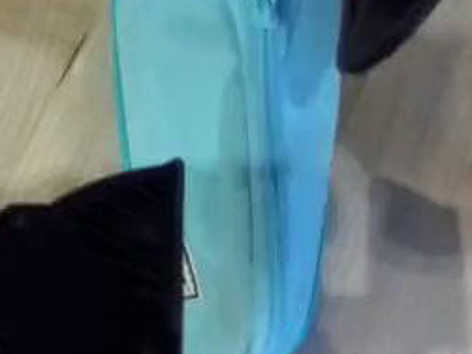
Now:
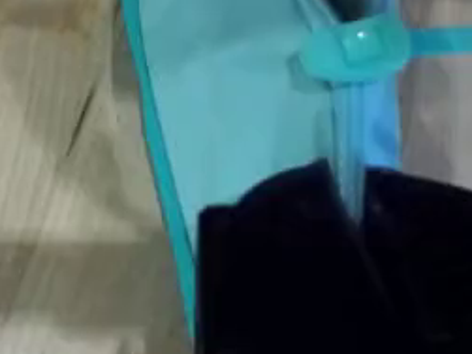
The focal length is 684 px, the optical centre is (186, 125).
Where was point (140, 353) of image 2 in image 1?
hidden
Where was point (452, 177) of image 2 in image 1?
[386, 149]
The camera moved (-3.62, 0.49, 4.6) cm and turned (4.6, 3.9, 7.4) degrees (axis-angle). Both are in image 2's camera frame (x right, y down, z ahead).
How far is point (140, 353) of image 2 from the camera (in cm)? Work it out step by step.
In image 1: hidden, so can't triangulate
Depth ≈ 26.1 cm
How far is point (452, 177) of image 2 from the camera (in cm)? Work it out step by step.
In image 1: (386, 149)
Lens distortion: small
Without the rotation = (386, 149) rotated by (-4.6, -3.9, -7.4) degrees = (342, 180)
Parallax in x = 342 - 452 = -110 px
Pixels from centre = 342 - 186 = 156 px
Depth = (focal length · move right - pixels from centre · move ahead) / parallax = (684 · (-3.62) - 156 · 4.6) / (-110) = (-2476.08 - 717.6) / (-110) = -3193.68 / (-110) = 29.0 cm
